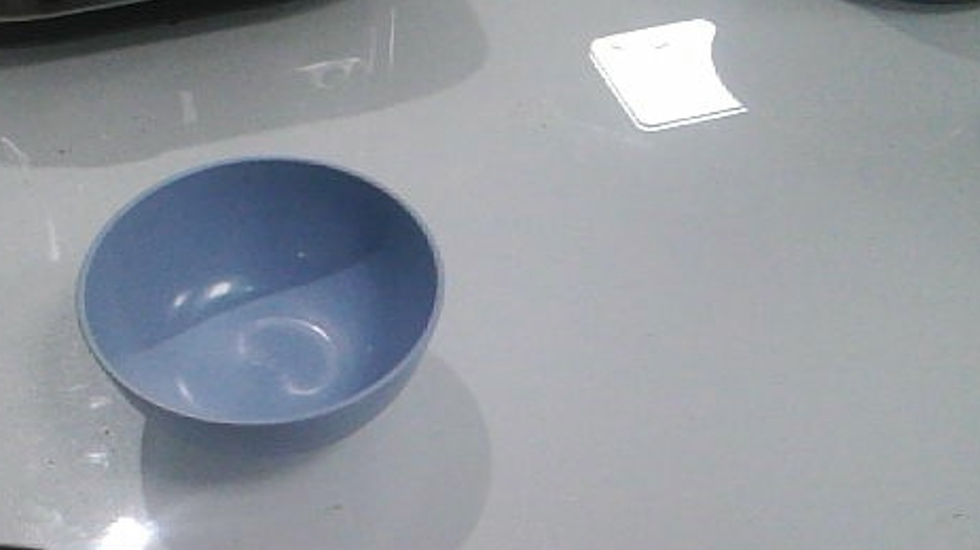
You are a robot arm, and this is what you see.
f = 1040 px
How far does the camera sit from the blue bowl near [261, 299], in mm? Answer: 442
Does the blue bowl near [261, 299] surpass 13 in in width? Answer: no
